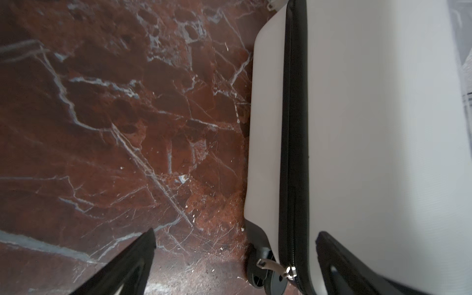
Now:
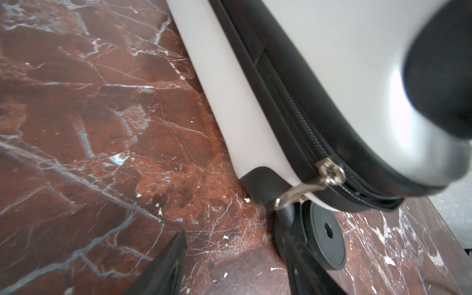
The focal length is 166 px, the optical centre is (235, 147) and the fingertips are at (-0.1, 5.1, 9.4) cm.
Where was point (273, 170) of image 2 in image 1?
[267, 237]
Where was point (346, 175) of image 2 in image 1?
[298, 281]
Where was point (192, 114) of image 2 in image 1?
[234, 154]
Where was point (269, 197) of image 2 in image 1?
[257, 244]
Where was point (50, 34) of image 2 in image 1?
[170, 67]
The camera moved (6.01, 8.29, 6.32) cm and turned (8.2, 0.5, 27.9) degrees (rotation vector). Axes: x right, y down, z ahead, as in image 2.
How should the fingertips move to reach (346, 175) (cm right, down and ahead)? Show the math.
Match in image 1: (298, 281)
Lens distortion: small, but non-square pixels can throw off triangulation
Depth ≈ 7.9 cm
Right of the camera = (x − centre x) × depth ÷ focal length = (346 − 235) × 7.9 ÷ 166 = 5.3 cm
Down from the camera = (y − centre y) × depth ÷ focal length = (175 − 147) × 7.9 ÷ 166 = 1.3 cm
From the fingertips = (right, down, depth) − fingertips = (5.3, 1.3, 7.9) − (-0.1, 5.1, 9.4) = (5.4, -3.8, -1.5) cm
If I closed now, would that point be between the fingertips? no
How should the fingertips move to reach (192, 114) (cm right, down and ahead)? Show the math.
Match in image 1: (234, 154)
Lens distortion: small
Corrected for the turn = (234, 154) rotated by (-8.2, -0.5, -27.9) degrees = (242, 177)
Shift in y = 177 − 114 = 63 px
Pixels from centre = 177 − 147 = 30 px
Depth = (focal length × move down − pixels from centre × move ahead) ÷ shift = (166 × 8.29 − 30 × 6.32) ÷ 63 = (1376.14 − 189.6) ÷ 63 = 1186.54 ÷ 63 = 18.8 cm
Right of the camera ≈ -4.8 cm
Down from the camera ≈ -3.5 cm
From the fingertips = (right, down, depth) − fingertips = (-4.8, -3.5, 18.8) − (-0.1, 5.1, 9.4) = (-4.7, -8.6, 9.4) cm
If I closed now, would that point be between the fingertips? no
